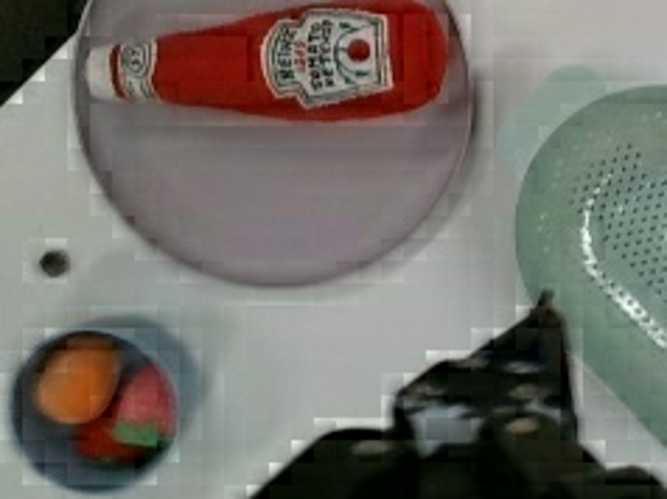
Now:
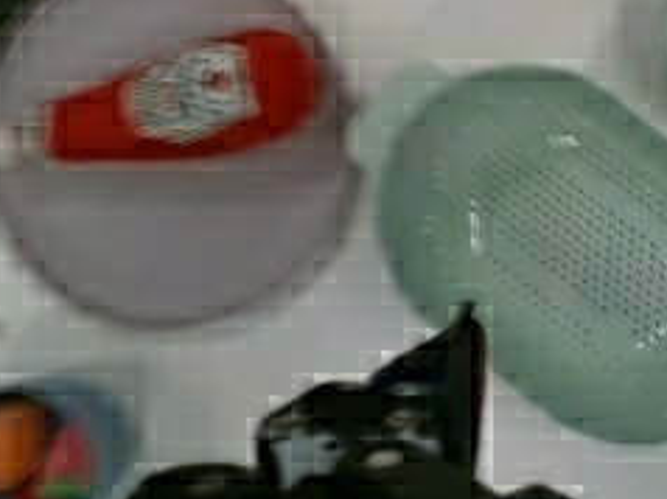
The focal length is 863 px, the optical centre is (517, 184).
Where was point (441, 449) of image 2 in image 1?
on the gripper
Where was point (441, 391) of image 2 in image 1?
on the gripper
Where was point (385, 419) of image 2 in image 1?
on the gripper
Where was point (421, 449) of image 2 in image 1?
on the gripper
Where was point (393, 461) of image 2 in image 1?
on the gripper
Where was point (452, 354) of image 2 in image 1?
on the gripper
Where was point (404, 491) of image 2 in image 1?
on the gripper
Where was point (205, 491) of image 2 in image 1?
on the gripper
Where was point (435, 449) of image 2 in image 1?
on the gripper
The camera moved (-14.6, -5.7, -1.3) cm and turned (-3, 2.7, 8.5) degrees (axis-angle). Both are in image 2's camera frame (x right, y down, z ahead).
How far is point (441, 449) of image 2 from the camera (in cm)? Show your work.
Match in image 1: it moves with the camera, so can't triangulate
Depth by eye ≈ 11.0 cm
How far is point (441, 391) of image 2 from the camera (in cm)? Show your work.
Match in image 1: it moves with the camera, so can't triangulate
Depth by eye ≈ 12.2 cm
